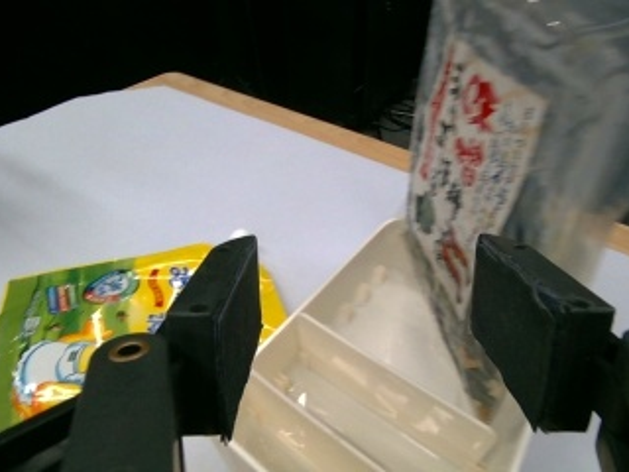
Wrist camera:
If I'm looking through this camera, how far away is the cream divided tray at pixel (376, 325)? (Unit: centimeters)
Looks like 33.0 centimeters.

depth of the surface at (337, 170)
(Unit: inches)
It's about 19.4 inches away.

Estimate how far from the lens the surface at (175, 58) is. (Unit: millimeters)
Roughly 1470 millimeters from the viewpoint.

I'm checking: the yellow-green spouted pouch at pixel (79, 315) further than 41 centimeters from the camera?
No.

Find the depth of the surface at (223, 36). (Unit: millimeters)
Maybe 1564 millimeters.

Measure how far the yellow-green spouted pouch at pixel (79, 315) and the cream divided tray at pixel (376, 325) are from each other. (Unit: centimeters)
They're about 22.0 centimeters apart.

